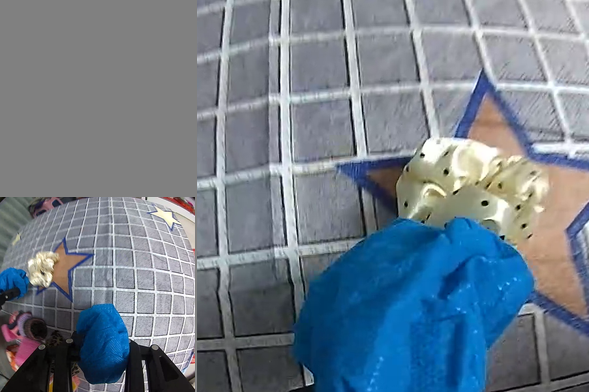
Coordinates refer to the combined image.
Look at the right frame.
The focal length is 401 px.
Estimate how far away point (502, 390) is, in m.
0.180
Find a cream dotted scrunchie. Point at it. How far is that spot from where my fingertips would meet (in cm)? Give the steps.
Where the fingertips would meet: pixel (381, 359), depth ≈ 13.1 cm
Cream dotted scrunchie: pixel (476, 183), depth ≈ 16.8 cm
Ahead = object depth − fingertip depth = 16.8 − 13.1 = 3.7 cm
Right of the fingertips ≈ 4.1 cm
Down from the fingertips ≈ -6.6 cm
Straight-line distance = √(ahead² + right² + down²) = √(3.7² + 4.1² + (-6.6)²) = 8.6 cm
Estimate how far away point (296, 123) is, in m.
0.196
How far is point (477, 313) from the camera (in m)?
0.085
